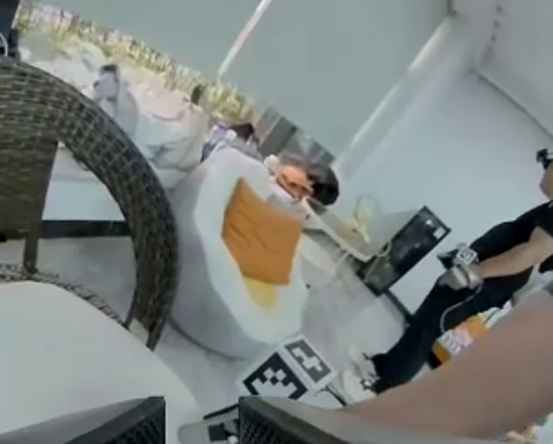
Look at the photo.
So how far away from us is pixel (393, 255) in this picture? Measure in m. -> about 3.005 meters
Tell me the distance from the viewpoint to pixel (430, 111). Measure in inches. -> about 110.3 inches
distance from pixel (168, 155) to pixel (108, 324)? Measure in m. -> about 0.734 meters
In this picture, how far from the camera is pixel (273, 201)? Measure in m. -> about 1.539 meters
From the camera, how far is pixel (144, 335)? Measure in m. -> about 0.370 meters
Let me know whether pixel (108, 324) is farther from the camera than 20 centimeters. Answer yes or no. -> yes
